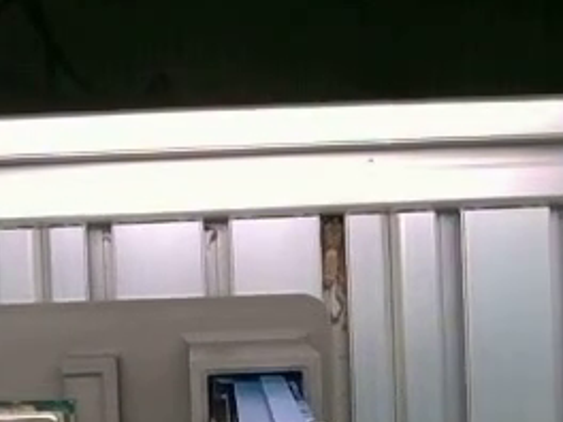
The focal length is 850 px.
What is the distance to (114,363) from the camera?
0.874ft

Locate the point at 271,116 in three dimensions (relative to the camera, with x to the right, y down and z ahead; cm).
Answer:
(-0.4, -3.2, 29.0)

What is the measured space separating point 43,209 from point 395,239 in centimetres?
12.1

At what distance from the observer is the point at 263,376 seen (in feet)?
0.808

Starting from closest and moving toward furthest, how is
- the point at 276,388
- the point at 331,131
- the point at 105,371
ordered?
1. the point at 276,388
2. the point at 105,371
3. the point at 331,131

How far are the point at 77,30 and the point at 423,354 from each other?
92.0 centimetres

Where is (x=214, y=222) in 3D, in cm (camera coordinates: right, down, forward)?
(-2.3, 0.4, 29.0)

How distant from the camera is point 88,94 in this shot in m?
1.106

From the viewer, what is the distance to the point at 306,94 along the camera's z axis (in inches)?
44.60

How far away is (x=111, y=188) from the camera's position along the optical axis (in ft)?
0.937

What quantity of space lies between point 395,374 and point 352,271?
3.9 cm

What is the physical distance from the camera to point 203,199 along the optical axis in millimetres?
288

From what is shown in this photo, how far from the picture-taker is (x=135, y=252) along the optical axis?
11.20 inches

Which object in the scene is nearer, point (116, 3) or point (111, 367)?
point (111, 367)

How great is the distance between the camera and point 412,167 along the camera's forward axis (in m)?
0.295

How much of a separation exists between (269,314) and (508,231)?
88mm
